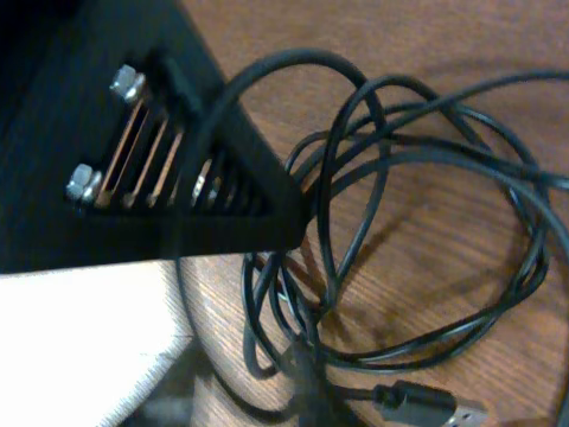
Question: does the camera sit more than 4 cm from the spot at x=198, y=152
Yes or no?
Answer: yes

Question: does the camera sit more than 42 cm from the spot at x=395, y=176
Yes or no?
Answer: no

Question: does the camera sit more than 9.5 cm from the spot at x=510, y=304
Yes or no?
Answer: yes

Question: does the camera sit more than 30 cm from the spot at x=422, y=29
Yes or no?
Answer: no

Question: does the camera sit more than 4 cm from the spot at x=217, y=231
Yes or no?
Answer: yes

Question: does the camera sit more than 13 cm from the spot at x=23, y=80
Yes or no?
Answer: no

